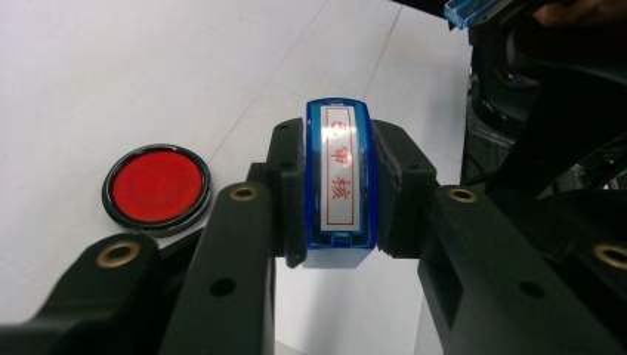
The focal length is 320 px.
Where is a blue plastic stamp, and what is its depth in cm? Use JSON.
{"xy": [340, 181], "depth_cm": 9.8}
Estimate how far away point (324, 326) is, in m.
0.198
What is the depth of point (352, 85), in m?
0.331
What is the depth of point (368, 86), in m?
0.334
